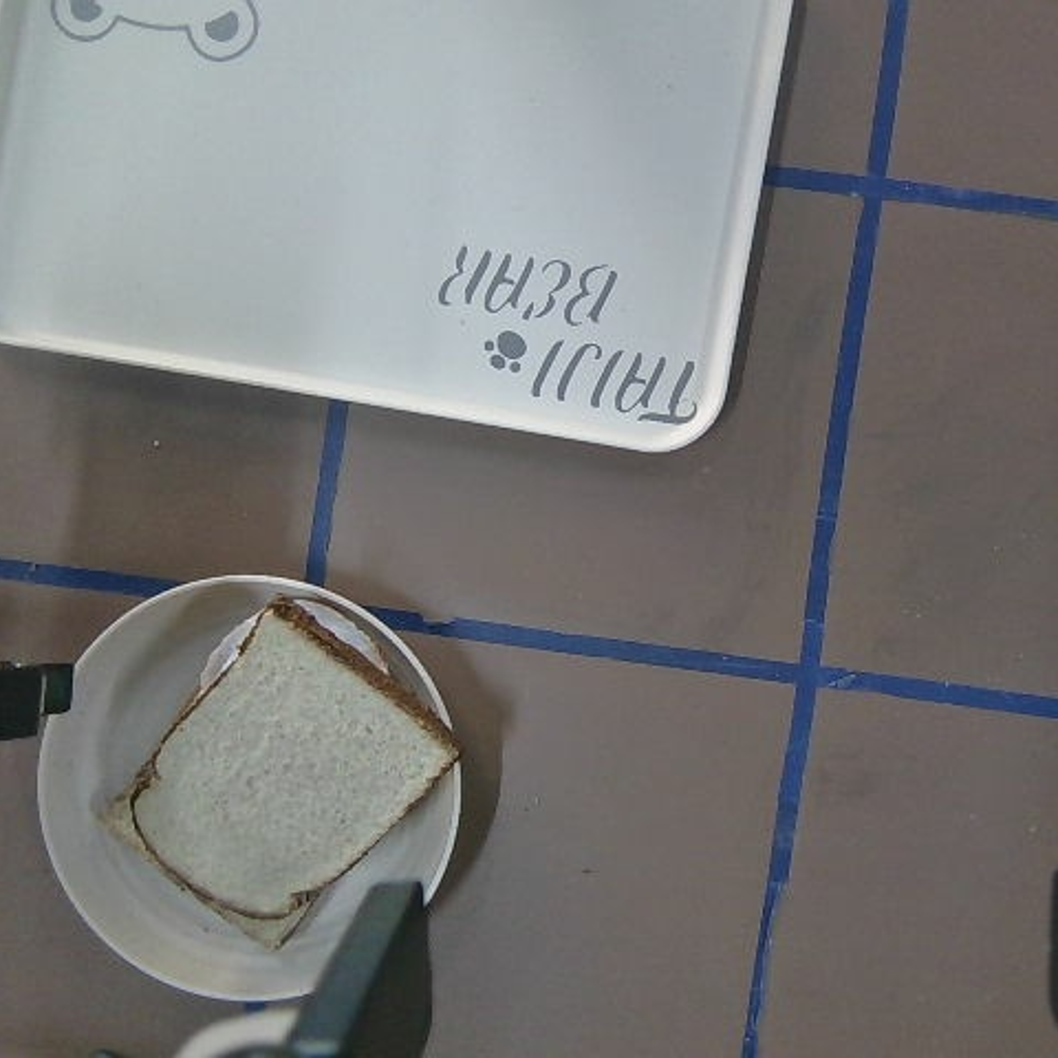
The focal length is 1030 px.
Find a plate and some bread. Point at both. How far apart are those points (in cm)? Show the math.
Plate: at (135, 677), depth ≈ 49.5 cm
Bread: at (292, 761), depth ≈ 46.2 cm
Gap across the image ≈ 9.4 cm
Depth gap = 49.5 − 46.2 = 3.3 cm
Distance = √(gap across the image² + depth gap²) = √(9.4² + 3.3²) = 10.0 cm
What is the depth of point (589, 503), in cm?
50.1
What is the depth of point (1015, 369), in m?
0.497
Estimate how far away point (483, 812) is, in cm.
50.5
